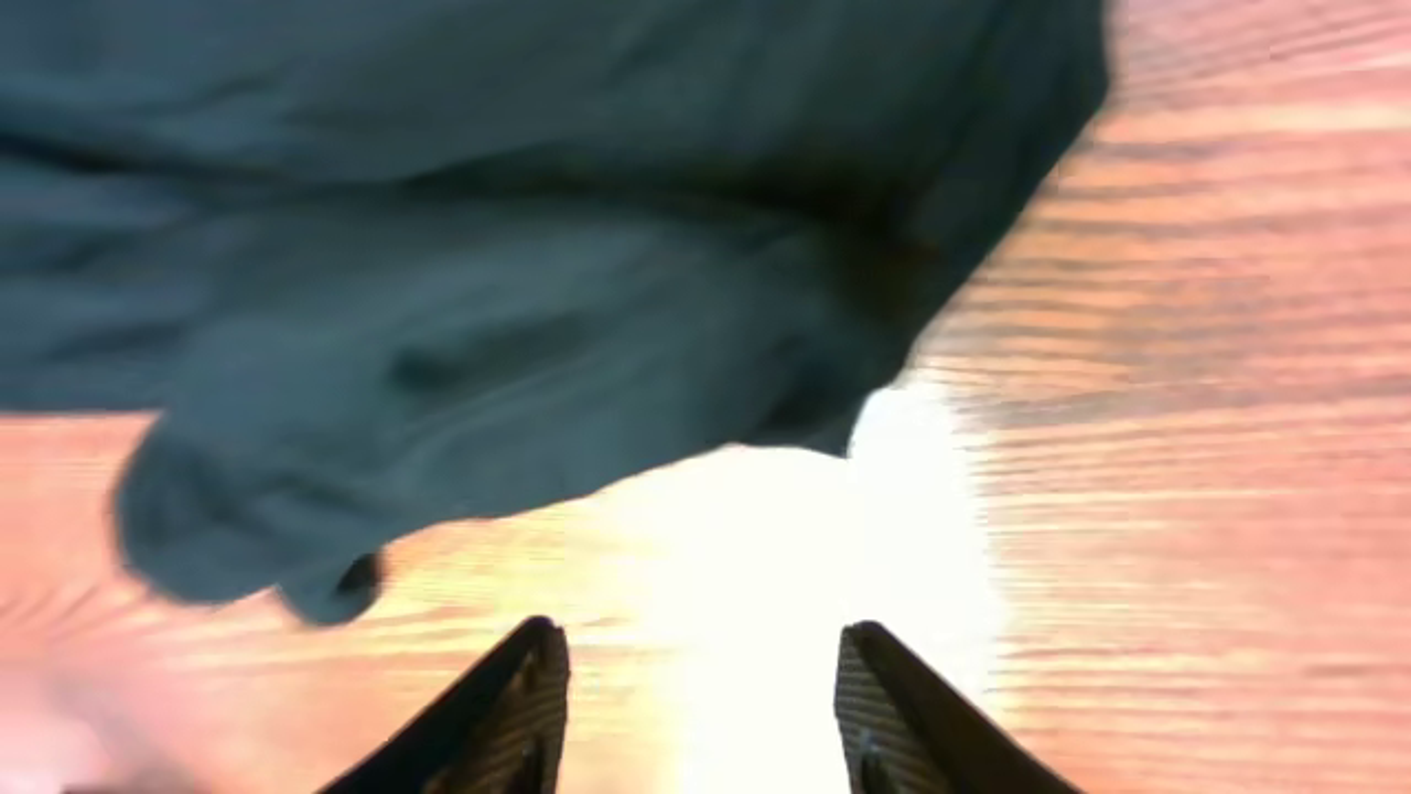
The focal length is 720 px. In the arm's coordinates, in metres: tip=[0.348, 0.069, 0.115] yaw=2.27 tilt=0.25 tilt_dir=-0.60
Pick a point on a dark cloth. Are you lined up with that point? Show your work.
Dark cloth: pixel (508, 283)
Going straight down, the gripper lands at: (807, 316)
Error right in the picture ≈ -0.078 m
Error up in the picture ≈ 0.012 m
Picture right, in the arm's axes = (cos(yaw), sin(yaw)) = (cos(2.27), sin(2.27)) = (-0.644, 0.765)
Picture up, in the arm's axes = (-sin(yaw), cos(yaw)) = (-0.765, -0.644)
Move = error right · picture right + error up · picture up = -0.078 · (-0.644, 0.765) + 0.012 · (-0.765, -0.644) = (0.041, -0.067) m
Target = tip + move = (0.348, 0.069) + (0.041, -0.067) = (0.389, 0.002) m
Length of the move = √(0.041² + (-0.067)²) = 0.079 m
Lined up (within 0.02 m)? 0.079 ≥ 0.02, so no
